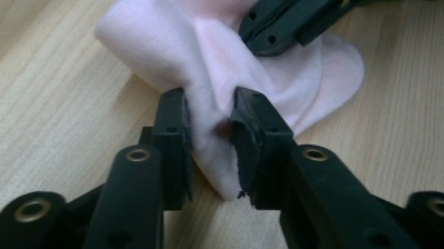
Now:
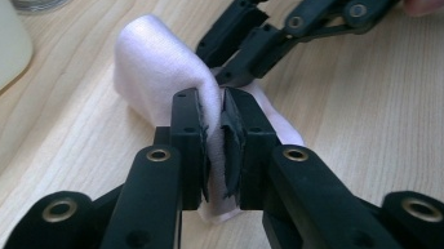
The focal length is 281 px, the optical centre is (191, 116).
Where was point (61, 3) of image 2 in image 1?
out of view
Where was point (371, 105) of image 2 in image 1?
[383, 70]
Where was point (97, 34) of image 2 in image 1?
out of view
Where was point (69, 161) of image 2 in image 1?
[30, 93]
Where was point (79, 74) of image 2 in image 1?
out of view
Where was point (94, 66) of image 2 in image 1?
out of view
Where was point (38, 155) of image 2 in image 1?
out of view
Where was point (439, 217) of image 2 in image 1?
on the gripper
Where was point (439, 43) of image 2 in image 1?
out of view
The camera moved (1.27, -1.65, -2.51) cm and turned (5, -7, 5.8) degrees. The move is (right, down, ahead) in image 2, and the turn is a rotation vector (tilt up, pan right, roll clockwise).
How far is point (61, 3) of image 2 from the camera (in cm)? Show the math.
Match in image 1: out of view, so can't triangulate
Depth by eye ≈ 20.6 cm
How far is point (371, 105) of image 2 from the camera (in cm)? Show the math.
Match in image 1: (383, 70)
Lens distortion: small
Without the rotation = (383, 70) rotated by (-5, 7, -5.8) degrees = (430, 69)
Parallax in x = 430 - 371 = 59 px
Pixels from centre = 430 - 191 = 239 px
Depth = (focal length · move right - pixels from centre · move ahead) / parallax = (281 · 1.27 - 239 · (-2.51)) / 59 = (356.87 - (-599.89)) / 59 = 956.76 / 59 = 16.2 cm
